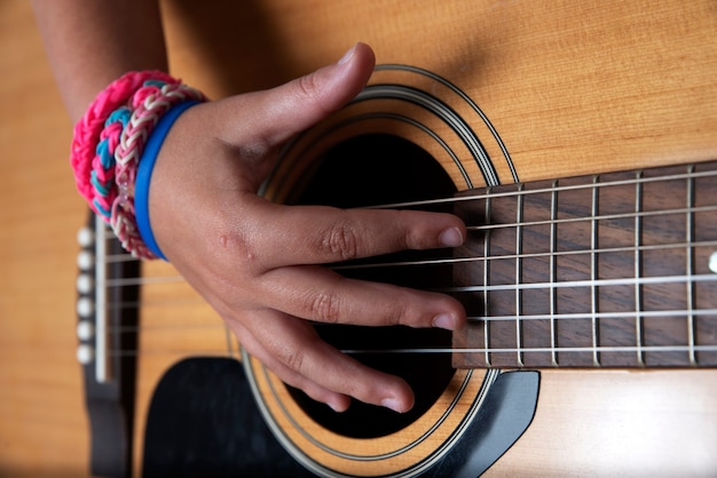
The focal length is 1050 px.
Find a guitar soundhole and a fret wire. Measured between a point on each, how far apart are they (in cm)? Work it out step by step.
Guitar soundhole: pixel (371, 188), depth ≈ 36.0 cm
Fret wire: pixel (690, 267), depth ≈ 27.4 cm
Offset in the image plane ≈ 8.6 cm
Depth offset = 36.0 - 27.4 = 8.6 cm
Total distance = √(offset in the image plane² + depth offset²) = √(8.6² + 8.6²) = 12.2 cm
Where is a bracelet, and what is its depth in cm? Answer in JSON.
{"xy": [124, 149], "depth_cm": 33.6}
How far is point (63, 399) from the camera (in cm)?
43.4
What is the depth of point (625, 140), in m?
0.292
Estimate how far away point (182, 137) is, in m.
0.331
